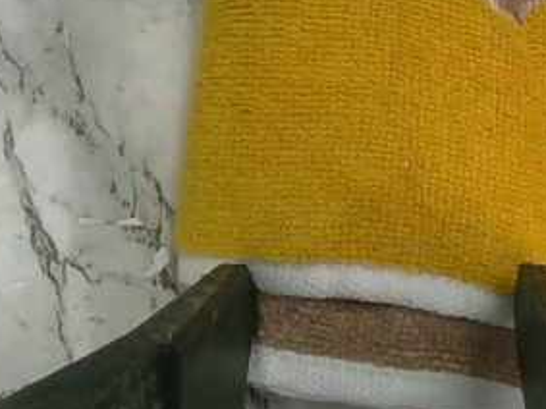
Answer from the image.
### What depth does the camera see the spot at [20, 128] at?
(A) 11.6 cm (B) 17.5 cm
(B)

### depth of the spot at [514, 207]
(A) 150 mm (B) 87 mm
(A)

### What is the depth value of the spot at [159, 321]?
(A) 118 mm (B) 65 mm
(A)

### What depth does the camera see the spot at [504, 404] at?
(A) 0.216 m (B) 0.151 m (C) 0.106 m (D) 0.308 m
(B)

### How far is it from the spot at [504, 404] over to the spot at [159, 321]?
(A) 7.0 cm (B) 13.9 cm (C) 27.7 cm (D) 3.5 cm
(A)

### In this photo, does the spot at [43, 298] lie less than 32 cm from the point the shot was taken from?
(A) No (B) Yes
(B)

